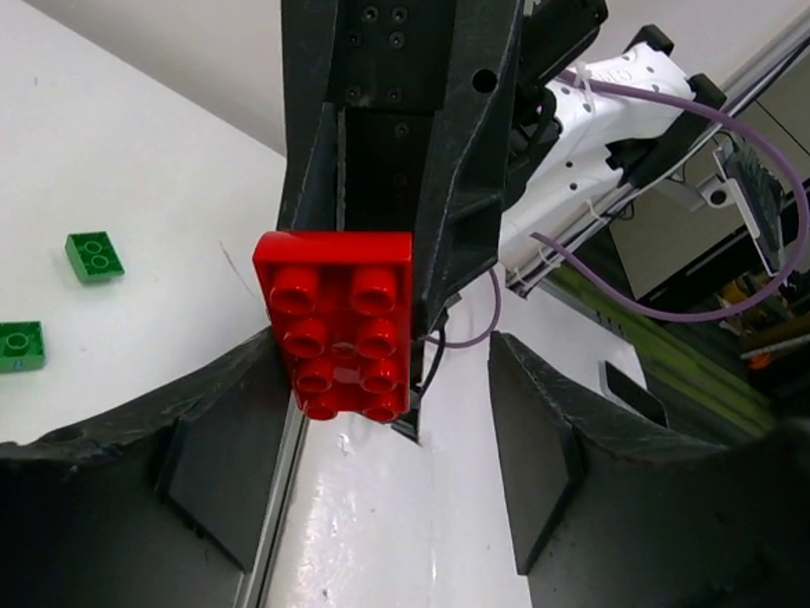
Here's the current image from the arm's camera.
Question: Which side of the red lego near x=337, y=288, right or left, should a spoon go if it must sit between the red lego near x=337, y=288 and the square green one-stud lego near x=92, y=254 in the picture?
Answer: left

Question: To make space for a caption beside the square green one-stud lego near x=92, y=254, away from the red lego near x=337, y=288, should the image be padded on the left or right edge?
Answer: left

